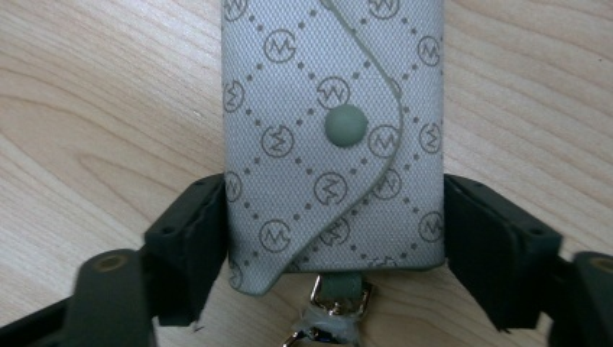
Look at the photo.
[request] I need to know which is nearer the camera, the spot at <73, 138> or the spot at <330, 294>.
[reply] spot at <330, 294>
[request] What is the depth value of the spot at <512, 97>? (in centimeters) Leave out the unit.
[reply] 10.5
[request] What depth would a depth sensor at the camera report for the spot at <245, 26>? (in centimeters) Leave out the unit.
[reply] 7.2
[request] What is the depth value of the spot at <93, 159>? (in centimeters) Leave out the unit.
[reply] 10.7
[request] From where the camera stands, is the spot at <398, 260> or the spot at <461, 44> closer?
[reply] spot at <398, 260>
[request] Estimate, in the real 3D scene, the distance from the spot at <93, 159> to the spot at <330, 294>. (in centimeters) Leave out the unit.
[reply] 9.1
